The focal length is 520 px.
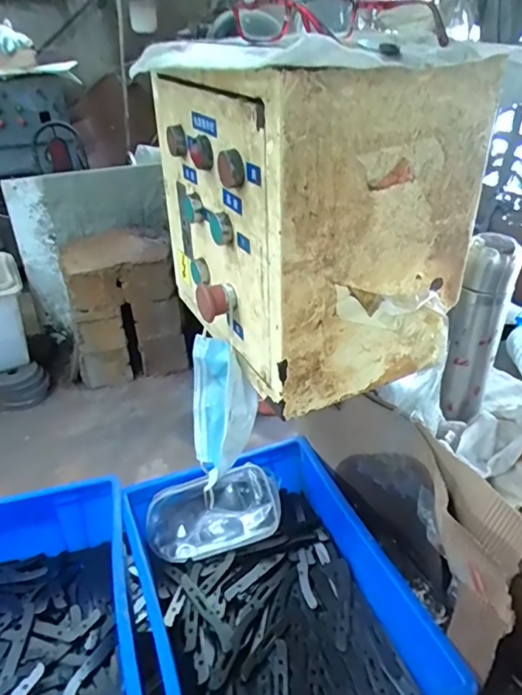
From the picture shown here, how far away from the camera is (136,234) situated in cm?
213.8

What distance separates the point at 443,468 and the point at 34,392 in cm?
195.5

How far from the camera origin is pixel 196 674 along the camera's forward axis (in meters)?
0.611

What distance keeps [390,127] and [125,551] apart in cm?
62.6

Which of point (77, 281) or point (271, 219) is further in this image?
point (77, 281)

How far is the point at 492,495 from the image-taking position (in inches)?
19.47

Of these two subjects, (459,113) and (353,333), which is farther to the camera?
(353,333)

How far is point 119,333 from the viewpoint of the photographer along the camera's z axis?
2.105 meters

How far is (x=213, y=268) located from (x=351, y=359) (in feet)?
0.565

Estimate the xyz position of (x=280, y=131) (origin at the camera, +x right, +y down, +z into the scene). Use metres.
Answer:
(0.013, -0.144, 0.341)

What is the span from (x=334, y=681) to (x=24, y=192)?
7.212 ft

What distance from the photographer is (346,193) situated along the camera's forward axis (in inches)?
15.24

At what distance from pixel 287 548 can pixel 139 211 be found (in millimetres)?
2044

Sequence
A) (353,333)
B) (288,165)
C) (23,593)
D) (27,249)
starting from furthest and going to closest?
1. (27,249)
2. (23,593)
3. (353,333)
4. (288,165)

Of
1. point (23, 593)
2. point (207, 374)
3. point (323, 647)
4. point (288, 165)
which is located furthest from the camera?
point (23, 593)

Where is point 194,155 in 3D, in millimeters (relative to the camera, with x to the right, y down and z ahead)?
(-60, -172, 460)

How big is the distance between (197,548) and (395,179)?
58.9 cm

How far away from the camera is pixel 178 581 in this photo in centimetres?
72.7

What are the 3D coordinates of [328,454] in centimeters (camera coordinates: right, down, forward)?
(10.4, 16.6, 80.6)

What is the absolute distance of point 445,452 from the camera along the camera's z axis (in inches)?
21.10

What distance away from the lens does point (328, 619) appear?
0.679m

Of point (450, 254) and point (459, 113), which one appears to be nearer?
point (459, 113)

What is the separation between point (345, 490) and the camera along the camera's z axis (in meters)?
0.792
